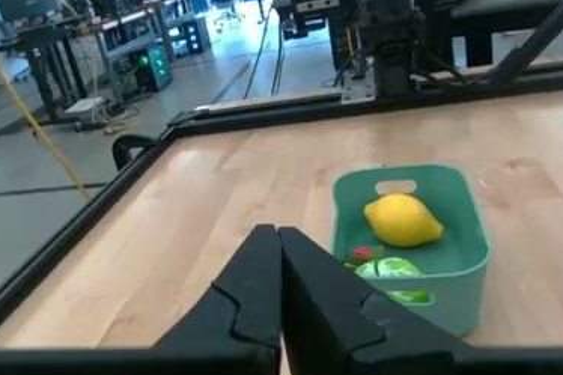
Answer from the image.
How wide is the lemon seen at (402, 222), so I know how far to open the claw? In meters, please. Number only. 0.045
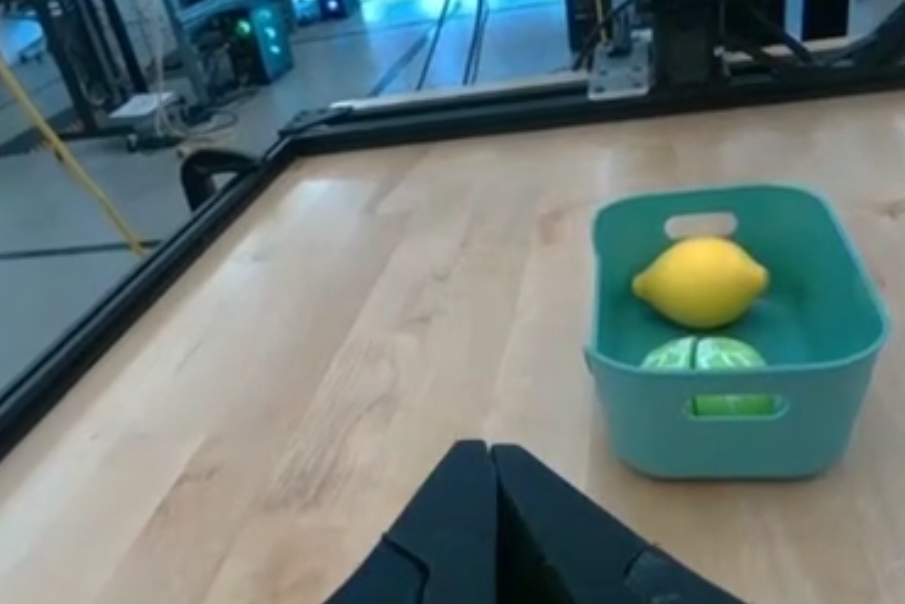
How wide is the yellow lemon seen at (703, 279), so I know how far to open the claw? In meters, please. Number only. 0.045
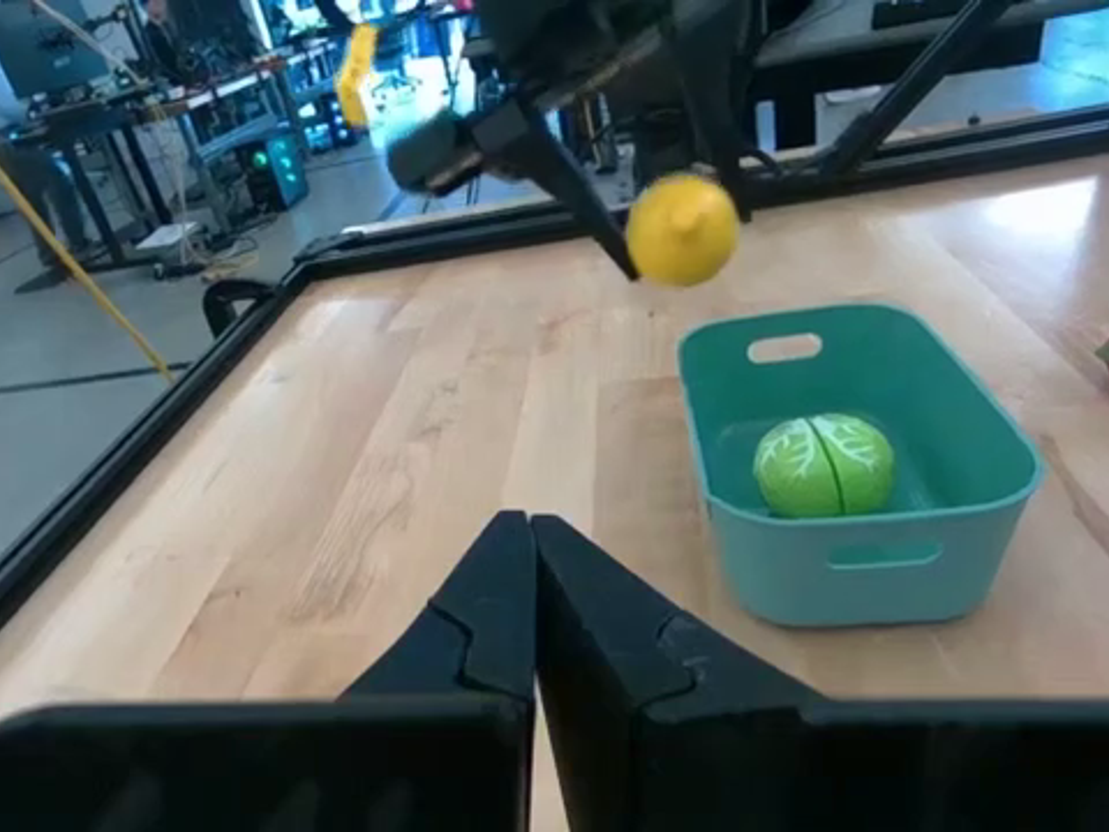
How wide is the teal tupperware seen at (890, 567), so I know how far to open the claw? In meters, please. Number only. 0.132
